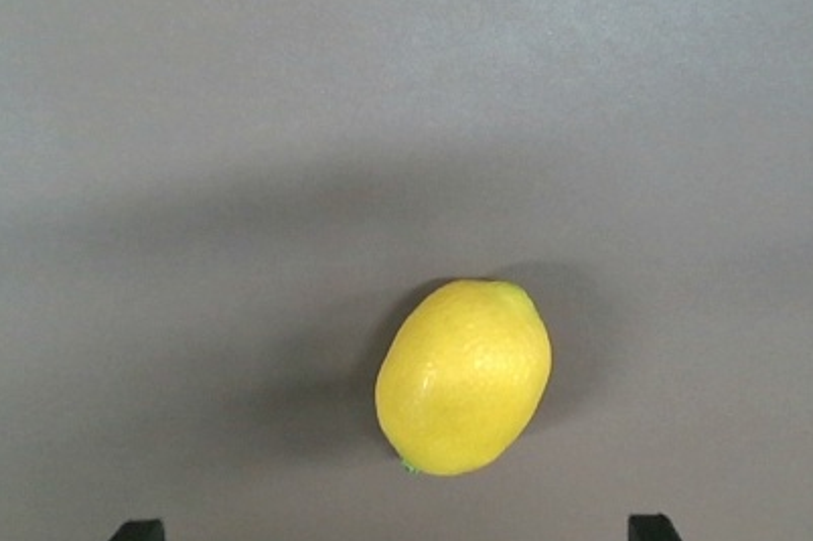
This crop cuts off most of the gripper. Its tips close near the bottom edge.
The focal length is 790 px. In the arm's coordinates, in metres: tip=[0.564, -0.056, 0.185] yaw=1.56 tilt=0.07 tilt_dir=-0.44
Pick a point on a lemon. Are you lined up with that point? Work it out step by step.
Lemon: at (461, 381)
Spot straight below the gripper: (430, 329)
Error right in the image ≈ 0.012 m
Error up in the image ≈ -0.018 m
Image right, in the arm's axes = (cos(yaw), sin(yaw)) = (cos(1.56), sin(1.56)) = (0.011, 1.000)
Image up, in the arm's axes = (-sin(yaw), cos(yaw)) = (-1.000, 0.011)
Move = error right × image right + error up × image up = 0.012 × (0.011, 1.000) + (-0.018) × (-1.000, 0.011) = (0.018, 0.012) m
Target = tip + move = (0.564, -0.056) + (0.018, 0.012) = (0.582, -0.044) m
Length of the move = √(0.018² + 0.012²) = 0.022 m
Lined up (within 0.02 m)? 0.022 ≥ 0.02, so no
